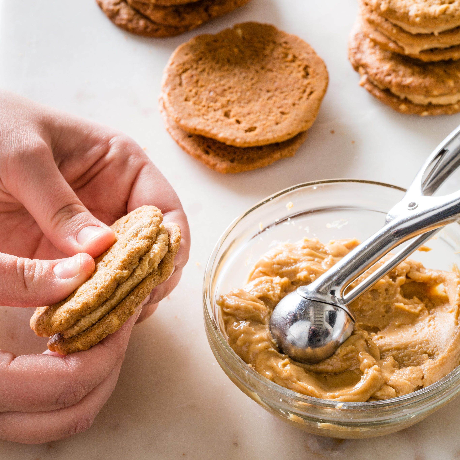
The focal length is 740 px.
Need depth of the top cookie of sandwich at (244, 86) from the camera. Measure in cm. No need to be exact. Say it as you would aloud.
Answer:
Thirty-six centimetres
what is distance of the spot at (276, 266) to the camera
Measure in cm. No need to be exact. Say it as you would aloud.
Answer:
Twenty-eight centimetres
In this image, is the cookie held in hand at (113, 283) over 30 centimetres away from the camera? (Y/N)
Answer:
N
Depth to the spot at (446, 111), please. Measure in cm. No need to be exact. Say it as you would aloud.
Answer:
Thirty-six centimetres
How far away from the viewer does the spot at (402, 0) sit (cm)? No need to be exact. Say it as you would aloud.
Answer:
Thirty-four centimetres
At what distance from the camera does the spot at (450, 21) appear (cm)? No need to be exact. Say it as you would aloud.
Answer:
Thirty-three centimetres
